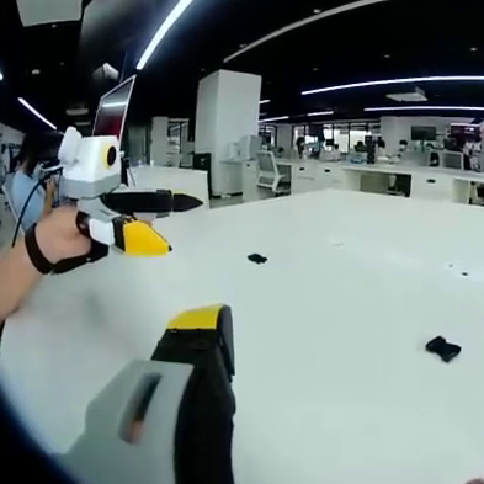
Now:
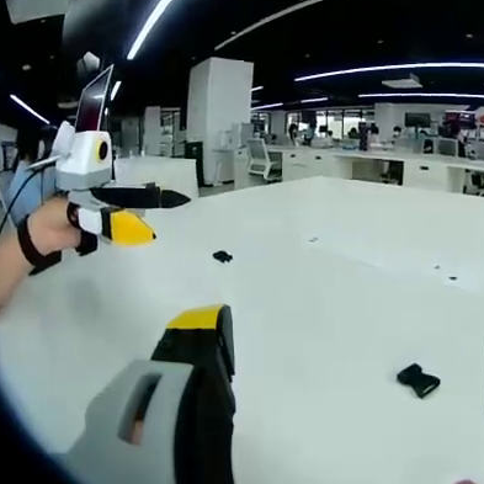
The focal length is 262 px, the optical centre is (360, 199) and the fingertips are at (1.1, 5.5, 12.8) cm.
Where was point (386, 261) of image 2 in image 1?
[404, 262]
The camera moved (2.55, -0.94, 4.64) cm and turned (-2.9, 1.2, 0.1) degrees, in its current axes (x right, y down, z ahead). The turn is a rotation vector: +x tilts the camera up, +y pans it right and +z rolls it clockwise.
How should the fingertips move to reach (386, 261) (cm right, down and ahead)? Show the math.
In image 1: (404, 262)
Lens distortion: small
Without the rotation = (404, 262) rotated by (2.9, -1.2, -0.1) degrees = (398, 248)
Shift in y = 248 - 261 = -13 px
Pixels from centre = 248 - 199 = 49 px
Depth = (focal length * move down - pixels from centre * move ahead) / shift = (262 * (-0.94) - 49 * 4.64) / (-13) = (-246.28 - 227.36) / (-13) = -473.64 / (-13) = 36.4 cm
Right of the camera ~ 3.6 cm
Down from the camera ~ 8.9 cm
From the fingertips = (right, down, depth) - fingertips = (3.6, 8.9, 36.4) - (1.1, 5.5, 12.8) = (2.5, 3.4, 23.6) cm
Is that point where the fingertips would close? no
